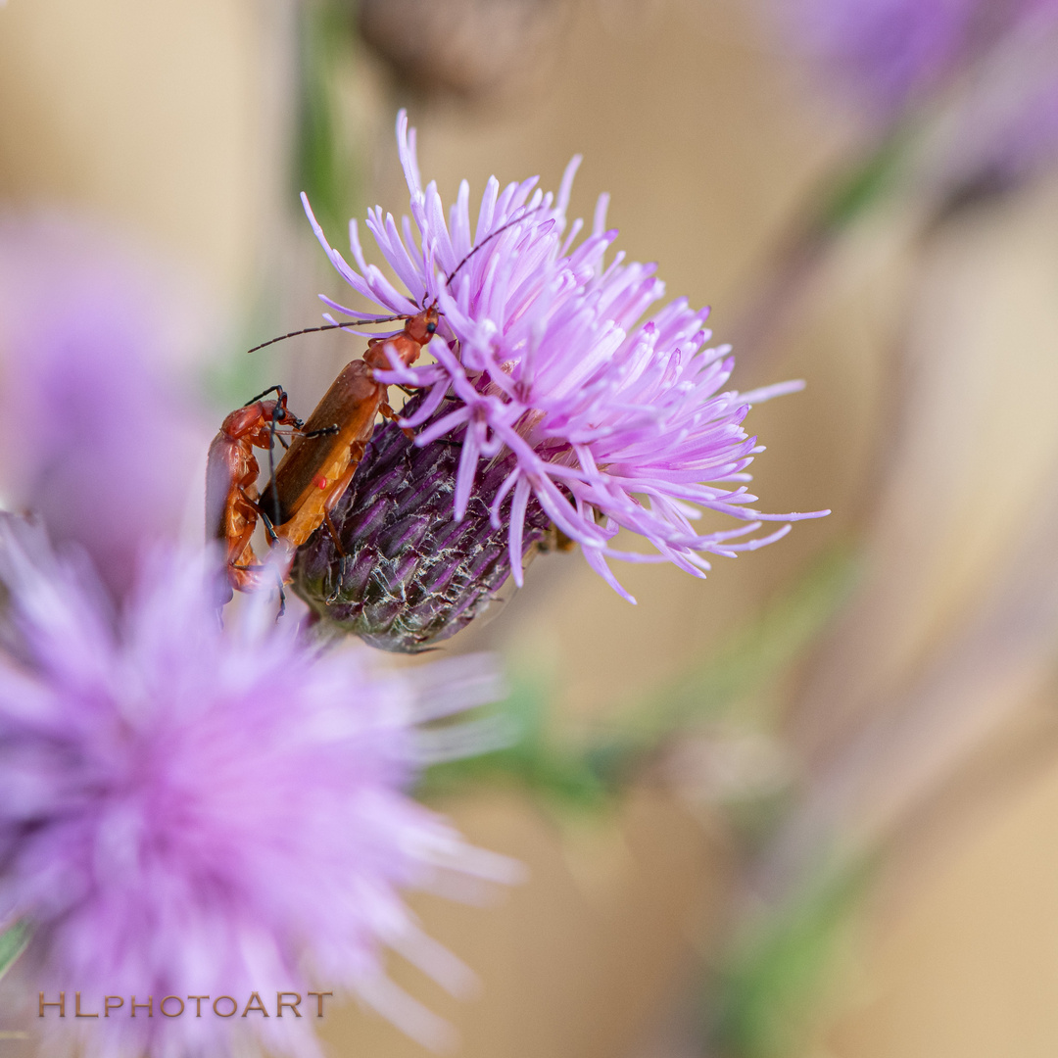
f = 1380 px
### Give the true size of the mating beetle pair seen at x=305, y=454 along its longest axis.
~1.7 centimeters.

